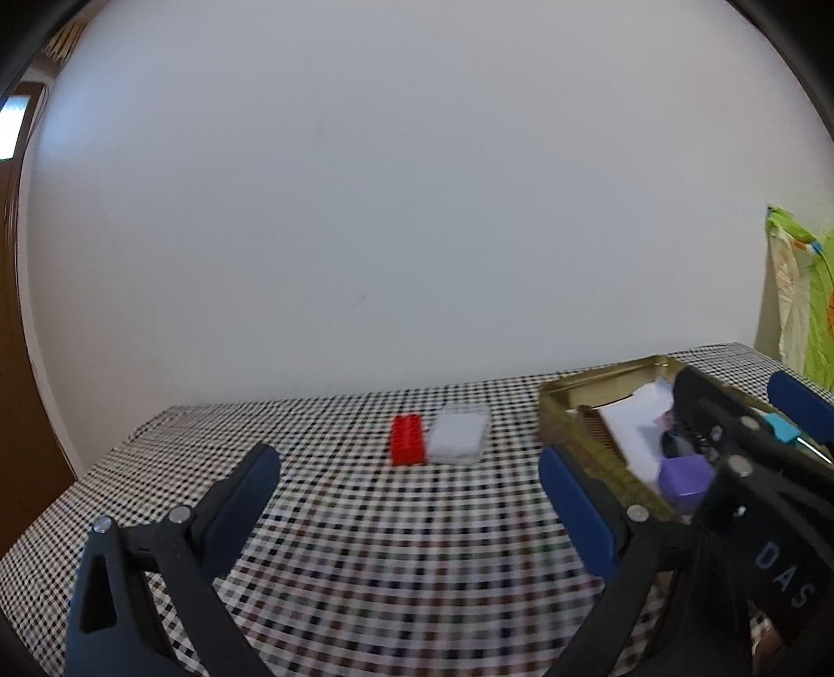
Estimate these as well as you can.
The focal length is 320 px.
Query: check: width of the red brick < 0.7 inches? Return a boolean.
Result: False
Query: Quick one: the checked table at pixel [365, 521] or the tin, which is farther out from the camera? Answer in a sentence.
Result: The tin is deeper.
